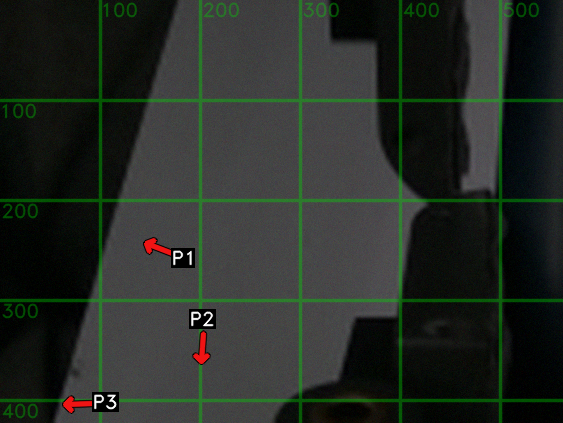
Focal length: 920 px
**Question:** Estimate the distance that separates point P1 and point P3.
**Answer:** Roughly 39 mm

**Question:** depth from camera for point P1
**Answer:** Roughly 220 mm

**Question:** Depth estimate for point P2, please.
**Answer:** Roughly 212 mm

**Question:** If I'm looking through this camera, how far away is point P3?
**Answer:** Roughly 215 mm

